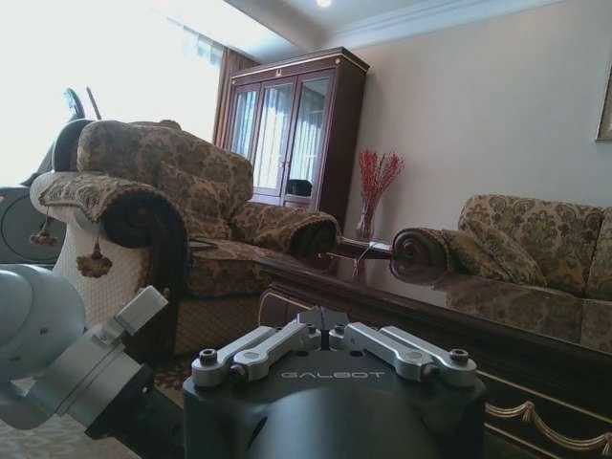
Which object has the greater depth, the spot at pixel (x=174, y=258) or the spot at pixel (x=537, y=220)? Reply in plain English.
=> Between the spot at pixel (x=537, y=220) and the spot at pixel (x=174, y=258), the one that lies farther from the camera is the spot at pixel (x=537, y=220).
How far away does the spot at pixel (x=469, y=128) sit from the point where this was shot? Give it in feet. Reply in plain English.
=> The distance between the lens and the spot at pixel (x=469, y=128) is 9.0 ft.
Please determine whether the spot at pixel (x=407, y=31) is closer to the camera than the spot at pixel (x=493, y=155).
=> No
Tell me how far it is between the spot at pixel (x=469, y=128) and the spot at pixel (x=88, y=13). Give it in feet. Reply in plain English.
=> The straight-line distance between the spot at pixel (x=469, y=128) and the spot at pixel (x=88, y=13) is 10.7 ft.
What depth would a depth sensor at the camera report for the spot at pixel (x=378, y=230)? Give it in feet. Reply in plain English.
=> The distance between the lens and the spot at pixel (x=378, y=230) is 10.6 ft.
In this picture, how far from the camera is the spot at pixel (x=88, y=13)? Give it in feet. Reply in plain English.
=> The spot at pixel (x=88, y=13) appears at a camera distance of 10.3 ft.
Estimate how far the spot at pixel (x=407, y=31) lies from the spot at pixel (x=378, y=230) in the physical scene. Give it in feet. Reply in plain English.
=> The distance separating the spot at pixel (x=378, y=230) and the spot at pixel (x=407, y=31) is roughly 5.6 ft.
